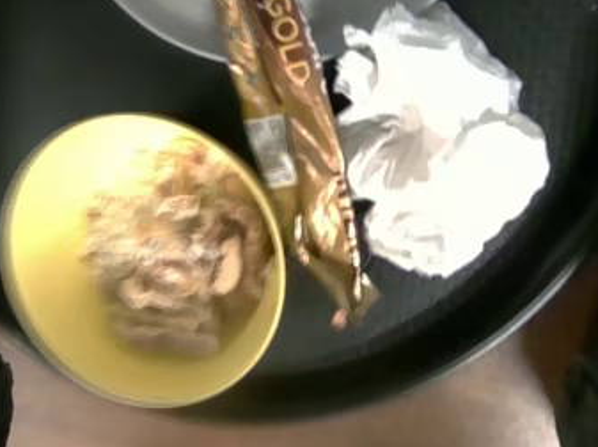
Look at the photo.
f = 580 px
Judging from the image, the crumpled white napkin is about 3.6 inches long.
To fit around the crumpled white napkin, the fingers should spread 2.5 inches.
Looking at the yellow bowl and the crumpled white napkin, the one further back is the yellow bowl.
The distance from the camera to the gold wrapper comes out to 8.7 inches.
